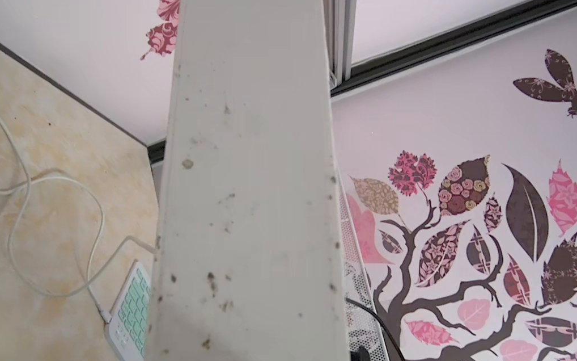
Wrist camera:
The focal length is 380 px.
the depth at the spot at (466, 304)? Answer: 72.7 centimetres
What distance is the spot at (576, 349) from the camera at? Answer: 69.4 centimetres
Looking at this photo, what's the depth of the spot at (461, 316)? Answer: 72.4 centimetres
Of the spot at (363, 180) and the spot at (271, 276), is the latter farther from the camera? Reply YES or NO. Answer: NO
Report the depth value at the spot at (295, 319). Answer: 8.0 centimetres
